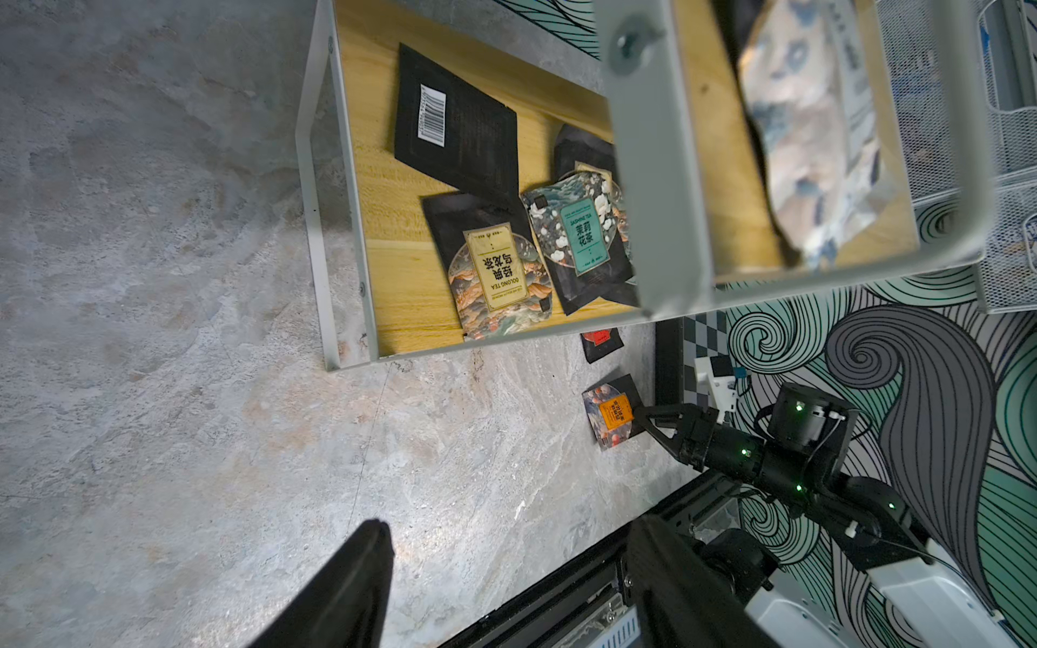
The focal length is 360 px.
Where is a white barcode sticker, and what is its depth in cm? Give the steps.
Position in the image: (433, 100)
Endpoints: (430, 142), (432, 89)
Span in pixels = √((432 - 430)² + (142 - 89)²) = 53 px
Physical span ≈ 3.3 cm
Distance = focal length · physical span / span in pixels = 360 · 3.3 / 53 = 22.4 cm
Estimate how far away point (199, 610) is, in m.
0.257
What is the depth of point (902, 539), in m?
0.342
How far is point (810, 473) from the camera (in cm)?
40.3
